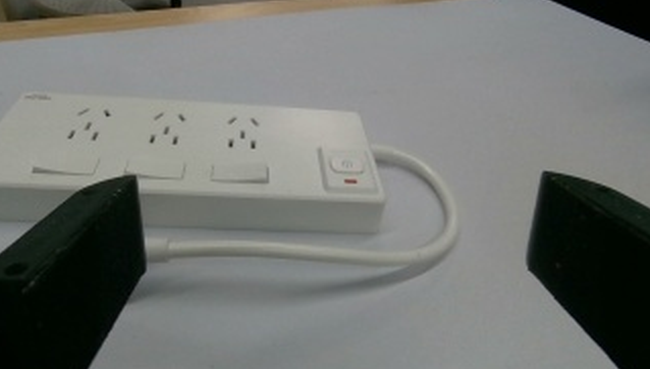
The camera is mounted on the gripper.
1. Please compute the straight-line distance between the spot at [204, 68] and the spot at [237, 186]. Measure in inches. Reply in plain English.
Measured point to point, the spot at [204, 68] and the spot at [237, 186] are 7.1 inches apart.
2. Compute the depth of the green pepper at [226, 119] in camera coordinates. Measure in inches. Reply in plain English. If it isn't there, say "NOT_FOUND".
NOT_FOUND
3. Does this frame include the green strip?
No
